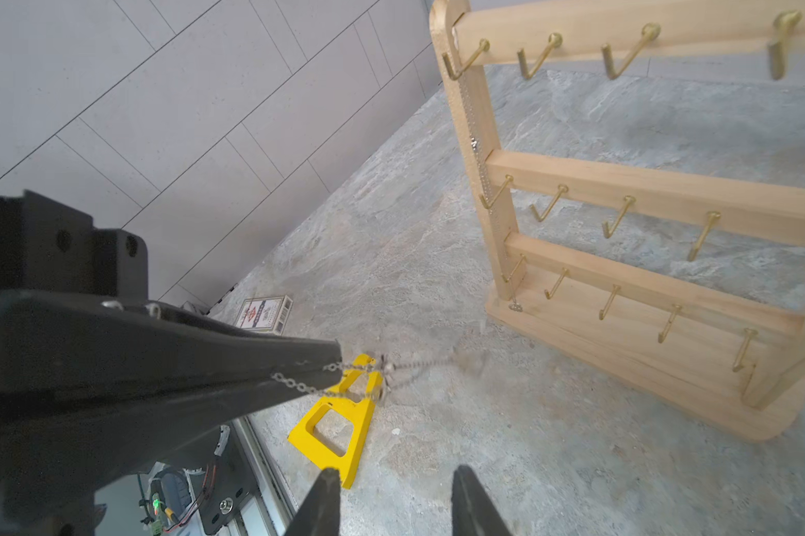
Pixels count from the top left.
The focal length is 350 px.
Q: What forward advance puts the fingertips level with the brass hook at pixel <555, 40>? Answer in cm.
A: That'd be 14 centimetres.
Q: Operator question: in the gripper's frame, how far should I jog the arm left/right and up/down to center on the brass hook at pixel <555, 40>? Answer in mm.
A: Move the gripper 77 millimetres to the right and 111 millimetres up.
